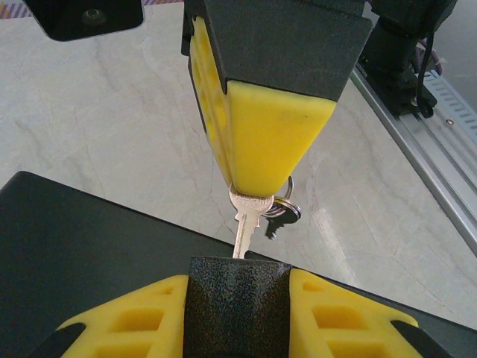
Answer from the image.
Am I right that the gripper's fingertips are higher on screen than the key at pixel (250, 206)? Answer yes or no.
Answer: no
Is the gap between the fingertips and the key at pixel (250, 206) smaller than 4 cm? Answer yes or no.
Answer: yes
